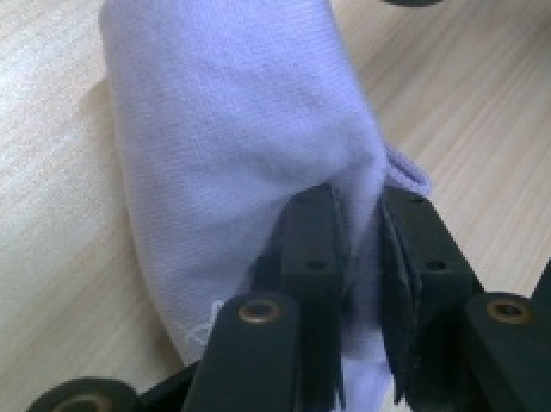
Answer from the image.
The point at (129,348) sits 4.3 inches from the camera.
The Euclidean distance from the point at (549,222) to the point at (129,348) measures 5.6 inches.
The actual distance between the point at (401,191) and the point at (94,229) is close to 2.4 inches.
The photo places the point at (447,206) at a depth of 6.0 inches.
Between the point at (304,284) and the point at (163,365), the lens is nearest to the point at (304,284).
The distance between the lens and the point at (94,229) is 4.2 inches.
